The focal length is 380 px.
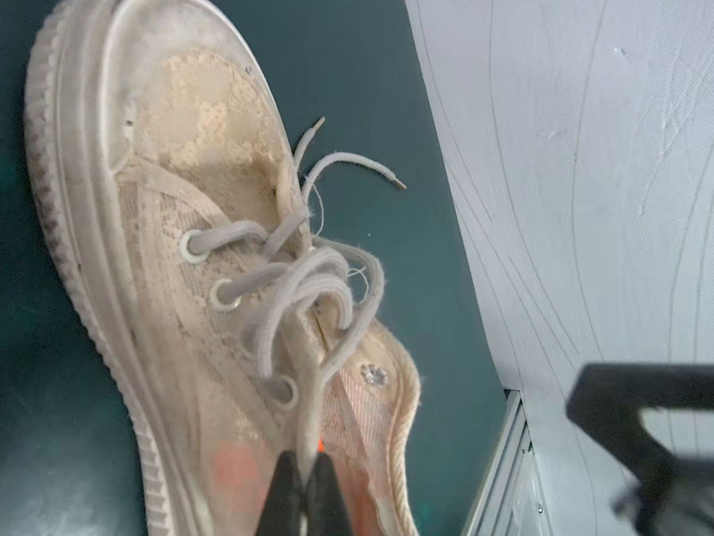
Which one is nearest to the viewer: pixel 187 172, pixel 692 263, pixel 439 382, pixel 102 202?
pixel 102 202

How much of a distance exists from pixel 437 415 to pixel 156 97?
0.998ft

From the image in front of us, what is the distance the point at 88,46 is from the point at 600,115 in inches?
16.61

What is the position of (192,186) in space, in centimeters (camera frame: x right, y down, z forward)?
(-5.3, -2.5, 11.6)

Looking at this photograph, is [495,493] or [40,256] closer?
[40,256]

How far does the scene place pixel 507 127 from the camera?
0.427 m

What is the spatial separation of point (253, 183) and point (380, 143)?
0.184 meters

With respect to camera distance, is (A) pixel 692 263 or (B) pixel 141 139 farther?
(A) pixel 692 263

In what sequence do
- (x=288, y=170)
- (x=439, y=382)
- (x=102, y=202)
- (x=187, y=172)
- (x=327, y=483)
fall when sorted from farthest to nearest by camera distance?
(x=439, y=382) → (x=288, y=170) → (x=187, y=172) → (x=102, y=202) → (x=327, y=483)

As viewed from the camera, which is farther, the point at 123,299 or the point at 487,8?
the point at 487,8

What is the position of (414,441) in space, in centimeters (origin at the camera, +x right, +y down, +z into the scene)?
(4.1, 12.3, 29.9)

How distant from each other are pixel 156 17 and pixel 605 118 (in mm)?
402

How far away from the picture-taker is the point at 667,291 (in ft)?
1.352

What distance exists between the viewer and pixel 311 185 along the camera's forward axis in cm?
23.0

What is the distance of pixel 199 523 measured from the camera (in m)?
0.112

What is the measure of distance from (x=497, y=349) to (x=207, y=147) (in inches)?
18.20

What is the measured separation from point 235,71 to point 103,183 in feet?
0.216

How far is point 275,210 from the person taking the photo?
150 millimetres

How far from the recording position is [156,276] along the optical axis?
10.8cm

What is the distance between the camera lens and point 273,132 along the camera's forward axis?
0.152m

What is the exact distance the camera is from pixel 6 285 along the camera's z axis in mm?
105

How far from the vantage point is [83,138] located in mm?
100

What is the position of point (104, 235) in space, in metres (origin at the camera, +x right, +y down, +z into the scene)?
(-0.074, -0.009, 0.103)
